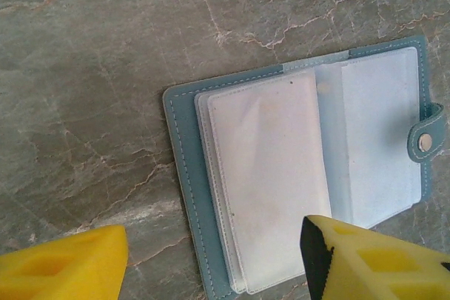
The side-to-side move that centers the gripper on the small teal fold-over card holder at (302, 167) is 4.2 cm to the right.
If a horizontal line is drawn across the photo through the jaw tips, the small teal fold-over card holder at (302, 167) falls above it.
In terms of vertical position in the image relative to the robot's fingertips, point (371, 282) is further down.
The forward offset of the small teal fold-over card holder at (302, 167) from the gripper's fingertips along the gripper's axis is 4.6 cm.
